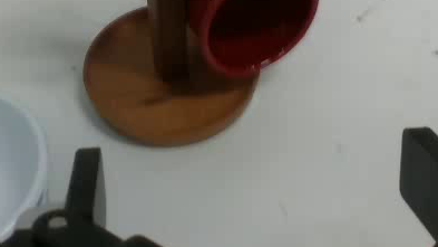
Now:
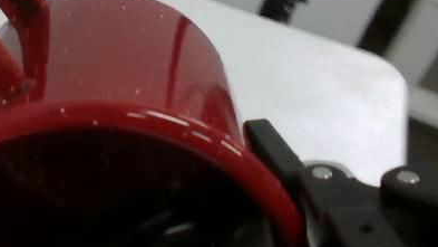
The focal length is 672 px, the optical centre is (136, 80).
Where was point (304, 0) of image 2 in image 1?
out of view
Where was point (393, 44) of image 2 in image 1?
out of view
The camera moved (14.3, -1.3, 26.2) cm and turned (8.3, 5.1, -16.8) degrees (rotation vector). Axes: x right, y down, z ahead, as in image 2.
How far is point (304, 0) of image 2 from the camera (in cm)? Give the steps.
Match in image 1: out of view, so can't triangulate
Estimated depth ≈ 72.0 cm
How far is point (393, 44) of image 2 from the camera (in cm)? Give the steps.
Match in image 1: out of view, so can't triangulate
Estimated depth ≈ 106.3 cm
